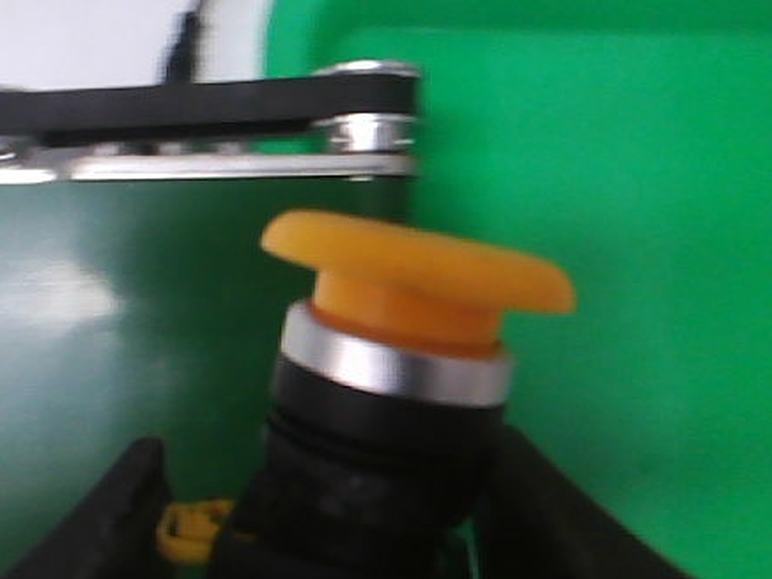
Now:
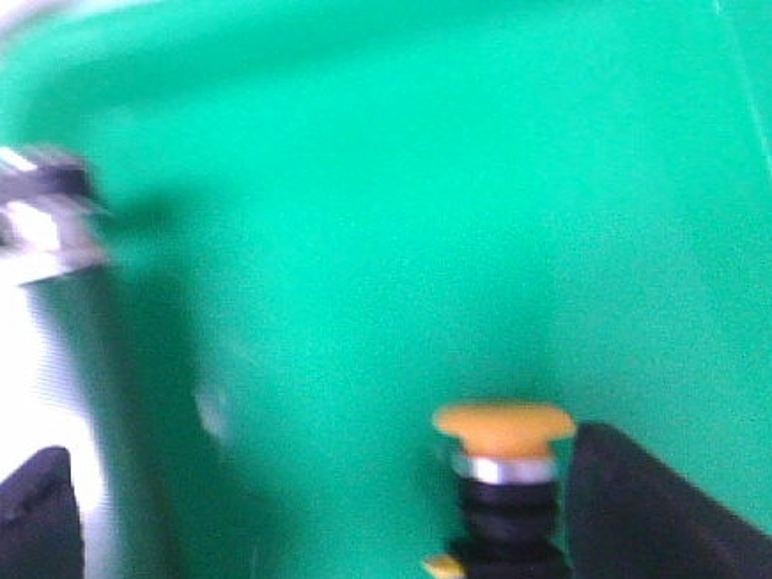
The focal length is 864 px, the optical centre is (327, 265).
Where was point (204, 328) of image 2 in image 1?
hidden
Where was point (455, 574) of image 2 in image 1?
hidden
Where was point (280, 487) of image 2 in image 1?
hidden
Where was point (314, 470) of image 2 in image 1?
hidden
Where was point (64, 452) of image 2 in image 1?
on the gripper
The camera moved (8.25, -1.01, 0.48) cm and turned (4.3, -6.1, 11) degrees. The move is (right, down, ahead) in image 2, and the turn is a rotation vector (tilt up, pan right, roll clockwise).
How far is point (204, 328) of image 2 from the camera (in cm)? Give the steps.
Same point in image 1: hidden, so can't triangulate
Depth ≈ 26.6 cm
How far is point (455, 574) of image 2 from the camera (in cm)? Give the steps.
Same point in image 1: hidden, so can't triangulate
Depth ≈ 23.4 cm
